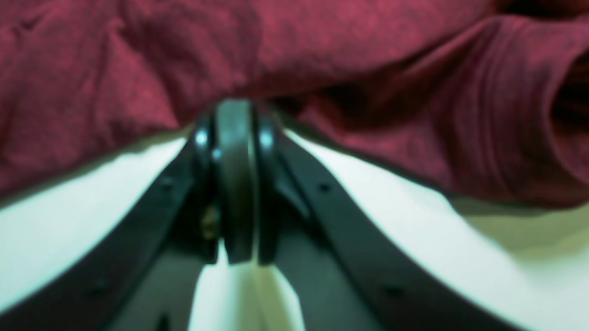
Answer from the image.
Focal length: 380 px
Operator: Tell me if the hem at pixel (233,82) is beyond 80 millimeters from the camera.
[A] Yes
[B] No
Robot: A
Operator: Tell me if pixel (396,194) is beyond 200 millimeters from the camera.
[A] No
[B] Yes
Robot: A
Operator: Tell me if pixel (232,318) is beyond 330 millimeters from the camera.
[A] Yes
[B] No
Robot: B
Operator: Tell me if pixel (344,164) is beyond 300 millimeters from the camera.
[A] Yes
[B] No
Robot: B
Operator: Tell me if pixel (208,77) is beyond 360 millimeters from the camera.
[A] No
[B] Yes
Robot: A
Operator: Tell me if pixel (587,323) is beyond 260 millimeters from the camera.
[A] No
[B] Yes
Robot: A
